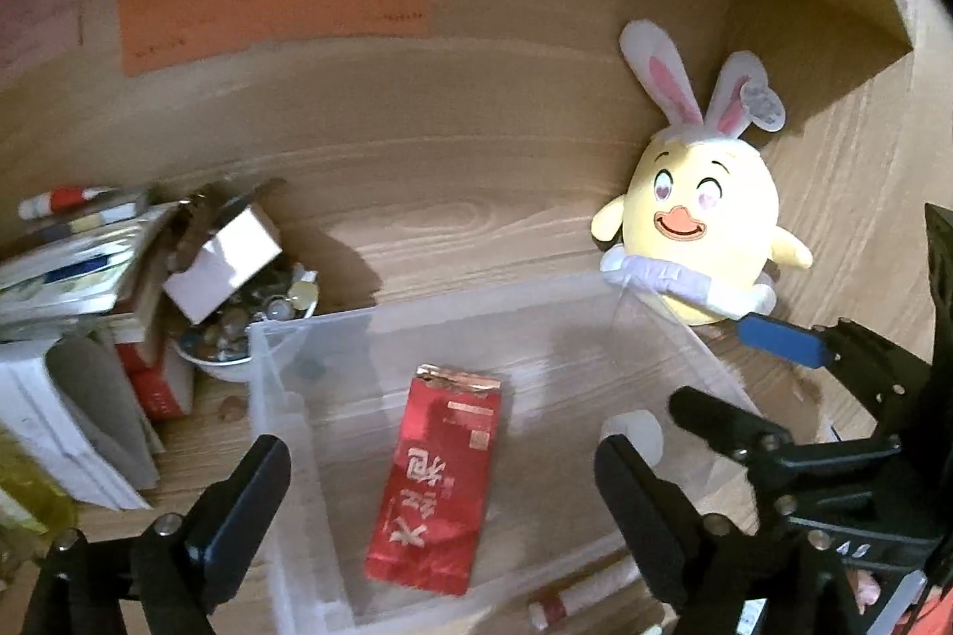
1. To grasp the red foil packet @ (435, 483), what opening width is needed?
2.2 in
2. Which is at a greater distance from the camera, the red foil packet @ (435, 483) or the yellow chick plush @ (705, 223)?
the yellow chick plush
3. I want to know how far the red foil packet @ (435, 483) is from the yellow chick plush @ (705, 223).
10.9 in
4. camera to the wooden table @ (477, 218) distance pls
13.6 in
